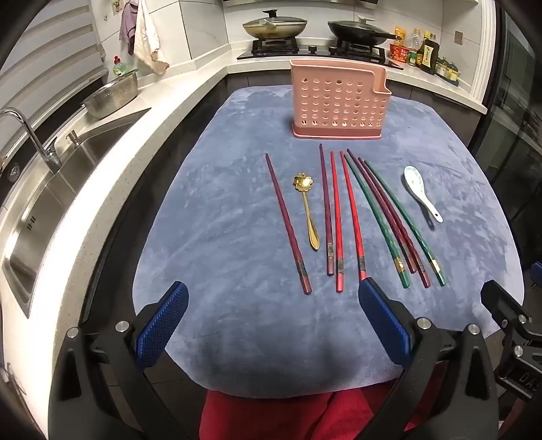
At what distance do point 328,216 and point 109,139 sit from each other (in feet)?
2.175

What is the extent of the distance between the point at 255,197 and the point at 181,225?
11.7 centimetres

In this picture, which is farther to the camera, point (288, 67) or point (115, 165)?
point (288, 67)

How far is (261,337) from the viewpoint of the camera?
0.195 m

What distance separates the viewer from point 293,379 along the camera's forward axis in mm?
166

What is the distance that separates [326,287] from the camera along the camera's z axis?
0.722 ft

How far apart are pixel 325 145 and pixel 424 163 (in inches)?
8.33

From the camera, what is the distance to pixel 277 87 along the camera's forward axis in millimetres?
557

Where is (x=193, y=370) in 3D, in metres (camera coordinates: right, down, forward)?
(-0.087, 0.167, 0.175)

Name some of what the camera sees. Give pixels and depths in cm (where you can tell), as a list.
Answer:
- gold spoon (309, 209): 28.2 cm
- sink (50, 190)
- white spoon (422, 192): 27.1 cm
- blue cloth (216, 257): 25.3 cm
- pink holder (337, 100): 30.5 cm
- chopsticks (356, 223): 25.9 cm

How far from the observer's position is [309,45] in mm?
907

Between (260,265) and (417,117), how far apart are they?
22.97 inches

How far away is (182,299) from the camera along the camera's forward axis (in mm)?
101

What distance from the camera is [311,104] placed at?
0.320 metres

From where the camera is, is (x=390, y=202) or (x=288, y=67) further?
(x=288, y=67)

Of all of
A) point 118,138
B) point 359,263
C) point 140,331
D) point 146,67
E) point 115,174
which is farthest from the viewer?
point 146,67

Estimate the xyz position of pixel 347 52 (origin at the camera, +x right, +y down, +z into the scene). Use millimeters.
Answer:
(372, -825, 729)

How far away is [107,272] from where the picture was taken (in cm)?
24.5
